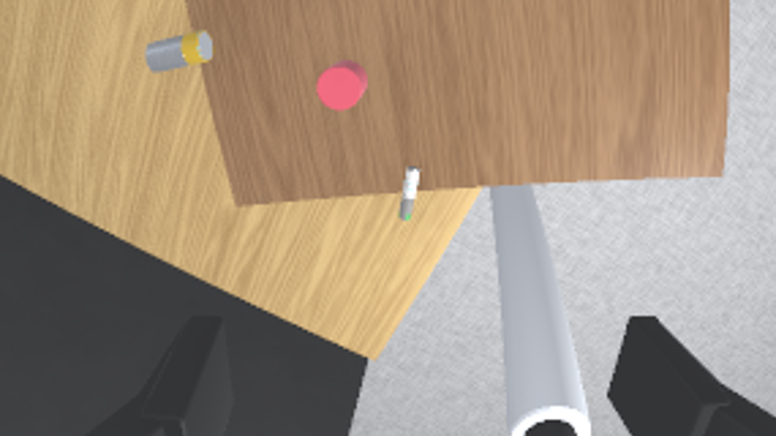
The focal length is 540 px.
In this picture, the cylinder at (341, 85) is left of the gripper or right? left
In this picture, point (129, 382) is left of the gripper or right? left
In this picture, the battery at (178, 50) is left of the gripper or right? left
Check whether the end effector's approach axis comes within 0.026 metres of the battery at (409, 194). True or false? False.
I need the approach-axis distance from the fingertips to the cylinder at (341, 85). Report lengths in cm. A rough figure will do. 29
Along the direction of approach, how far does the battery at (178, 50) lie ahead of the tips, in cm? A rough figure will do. 32
